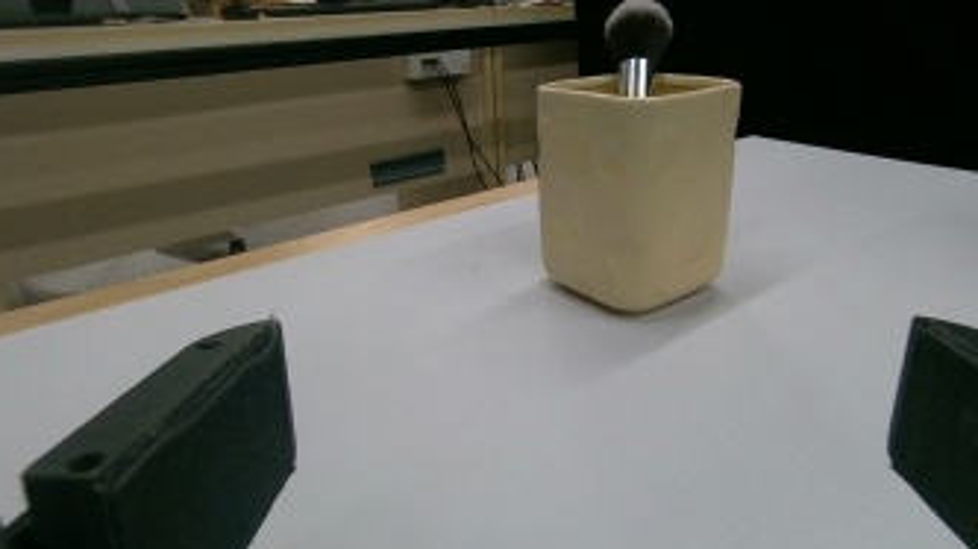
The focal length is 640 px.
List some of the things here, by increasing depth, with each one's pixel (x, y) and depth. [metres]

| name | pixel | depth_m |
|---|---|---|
| beige square cup | [635, 192] | 0.292 |
| white power outlet | [456, 63] | 1.577 |

